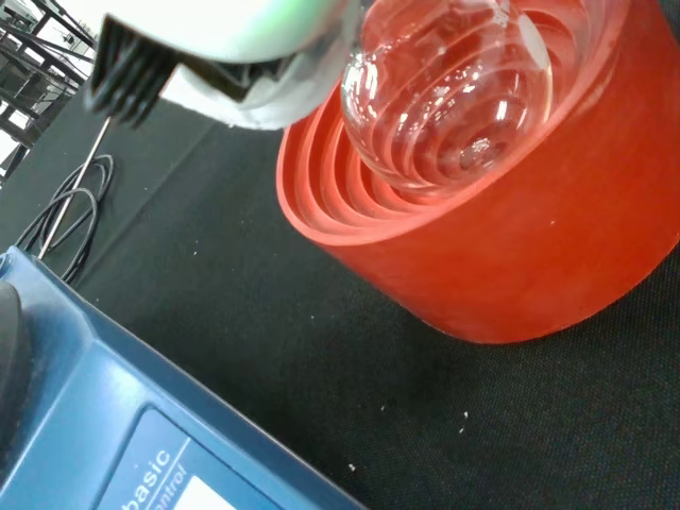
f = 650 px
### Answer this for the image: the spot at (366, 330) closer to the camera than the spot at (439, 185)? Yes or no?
no

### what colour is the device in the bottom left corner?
it's blue.

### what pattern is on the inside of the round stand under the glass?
concentric stepped rings

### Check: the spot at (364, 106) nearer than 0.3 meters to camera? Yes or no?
yes

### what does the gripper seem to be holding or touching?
it seems to be at the neck of a clear round glass flask, though the contact itself is hidden.

